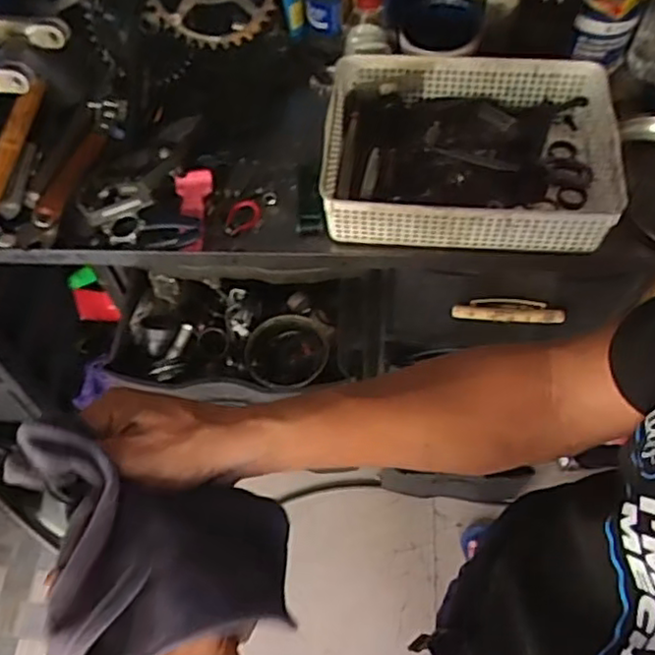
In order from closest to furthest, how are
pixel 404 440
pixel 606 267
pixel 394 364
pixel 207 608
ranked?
1. pixel 207 608
2. pixel 404 440
3. pixel 606 267
4. pixel 394 364

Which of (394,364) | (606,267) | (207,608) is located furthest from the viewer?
(394,364)

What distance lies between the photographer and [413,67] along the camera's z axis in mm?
845

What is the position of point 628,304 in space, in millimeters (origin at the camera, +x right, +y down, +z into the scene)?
(384, -29, 856)

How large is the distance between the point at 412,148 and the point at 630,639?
26.09 inches

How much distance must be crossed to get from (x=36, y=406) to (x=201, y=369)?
22.38 inches

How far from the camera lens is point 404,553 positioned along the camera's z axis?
143.2 cm

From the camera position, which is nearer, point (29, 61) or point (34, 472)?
point (34, 472)

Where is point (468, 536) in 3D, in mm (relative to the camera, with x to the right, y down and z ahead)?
(304, 450, 1447)

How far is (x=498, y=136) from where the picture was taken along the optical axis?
2.781 feet

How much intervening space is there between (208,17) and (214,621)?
1.860 feet

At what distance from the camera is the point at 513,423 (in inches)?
17.83

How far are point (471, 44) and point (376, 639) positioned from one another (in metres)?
1.11

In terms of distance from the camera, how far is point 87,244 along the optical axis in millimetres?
813

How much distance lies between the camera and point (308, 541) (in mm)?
1430

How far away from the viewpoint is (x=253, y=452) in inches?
16.56

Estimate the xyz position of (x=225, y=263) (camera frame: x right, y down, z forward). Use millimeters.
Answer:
(-121, -77, 798)

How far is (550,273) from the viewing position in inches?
31.43

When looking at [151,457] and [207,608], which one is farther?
[151,457]

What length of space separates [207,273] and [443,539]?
35.41 inches

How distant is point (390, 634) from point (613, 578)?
1142 millimetres

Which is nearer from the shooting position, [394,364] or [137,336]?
[137,336]

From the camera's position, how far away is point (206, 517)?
15.50 inches
